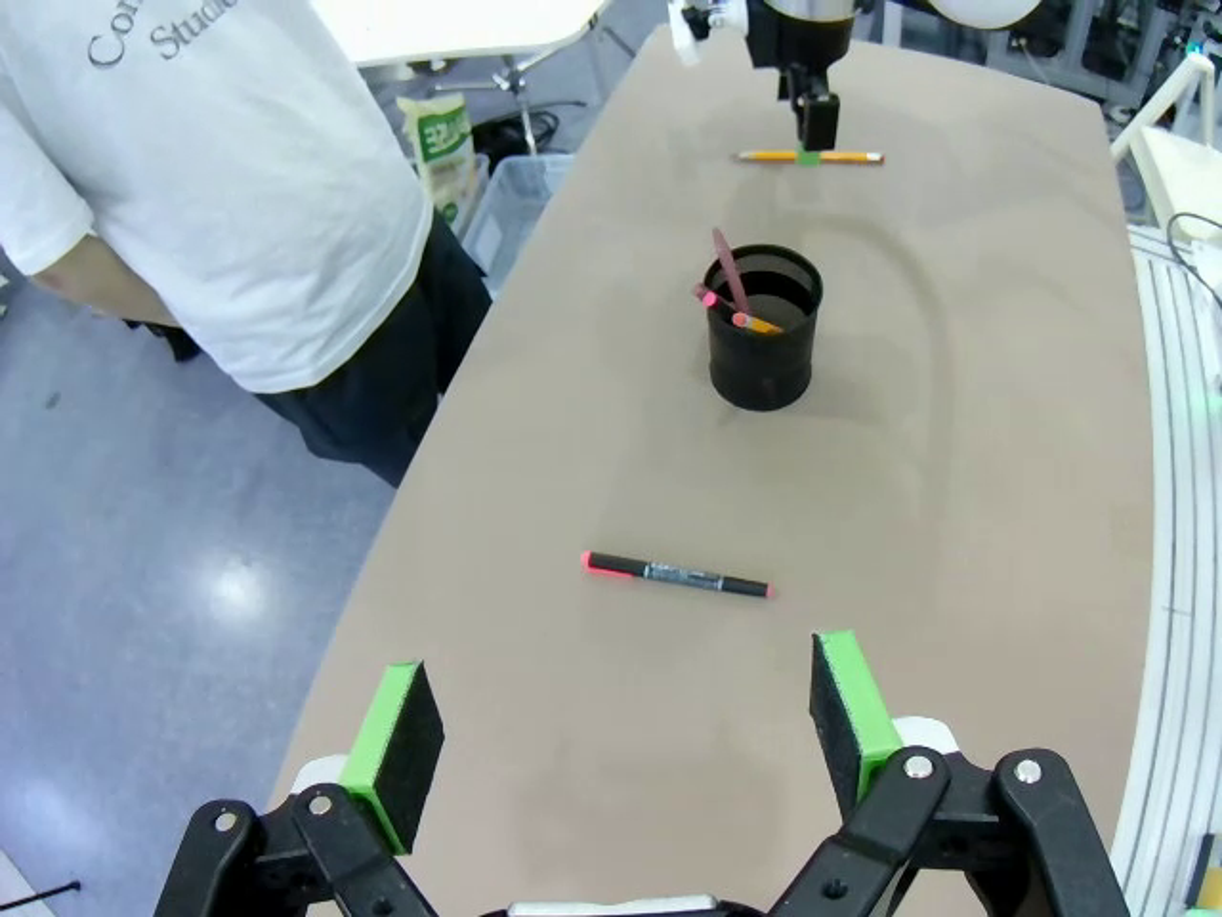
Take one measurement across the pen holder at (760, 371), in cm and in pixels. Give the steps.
Physical size ~ 12.5 cm
Edge pixels: (750, 409), (772, 247)
Apparent size = sqrt((772 - 750)**2 + (409 - 247)**2) = 163 px
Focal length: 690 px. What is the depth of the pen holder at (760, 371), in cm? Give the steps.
Depth = focal length * physical size / apparent size = 690 * 12.5 / 163 = 52.9 cm
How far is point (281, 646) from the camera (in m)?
1.56
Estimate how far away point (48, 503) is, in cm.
194.2
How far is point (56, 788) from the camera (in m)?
1.47
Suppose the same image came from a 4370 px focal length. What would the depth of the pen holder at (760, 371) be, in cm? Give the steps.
Depth = focal length * physical size / apparent size = 4370 * 12.5 / 163 = 335.1 cm
